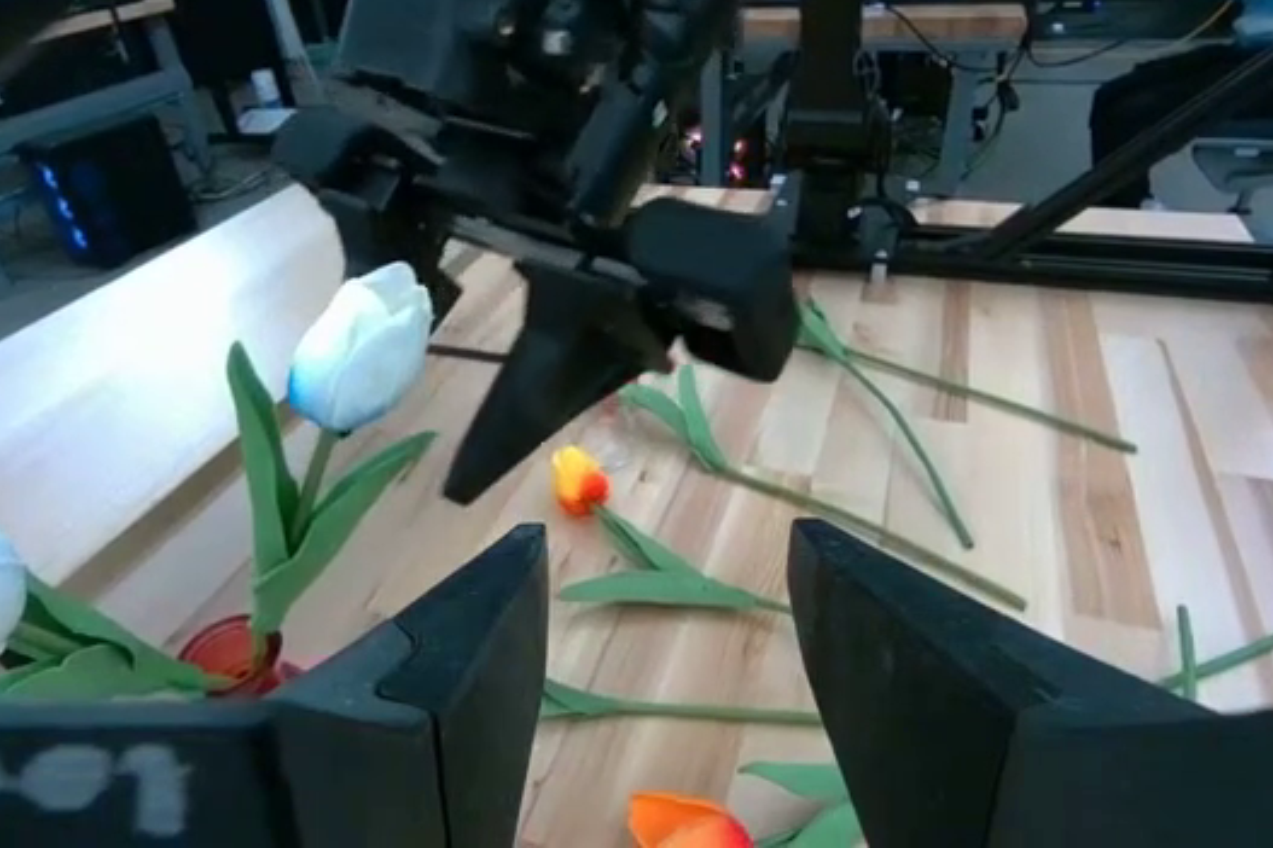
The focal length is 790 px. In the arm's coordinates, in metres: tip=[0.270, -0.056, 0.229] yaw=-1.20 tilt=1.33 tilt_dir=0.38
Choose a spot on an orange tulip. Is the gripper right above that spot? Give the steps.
Orange tulip: at (580, 481)
Spot straight below the gripper: below the image
Offset right in the image: about -0.032 m
Offset up in the image: about 0.280 m
Image right, in the arm's axes = (cos(yaw), sin(yaw)) = (cos(-1.20), sin(-1.20)) = (0.362, -0.932)
Image up, in the arm's axes = (-sin(yaw), cos(yaw)) = (0.932, 0.362)
Move = offset right * image right + offset up * image up = -0.032 * (0.362, -0.932) + 0.280 * (0.932, 0.362) = (0.249, 0.131) m
Target = tip + move = (0.270, -0.056) + (0.249, 0.131) = (0.519, 0.075) m
Distance to move = sqrt(0.249^2 + 0.131^2) = 0.281 m
Lined up (within 0.02 m)? 0.281 >= 0.02, so no
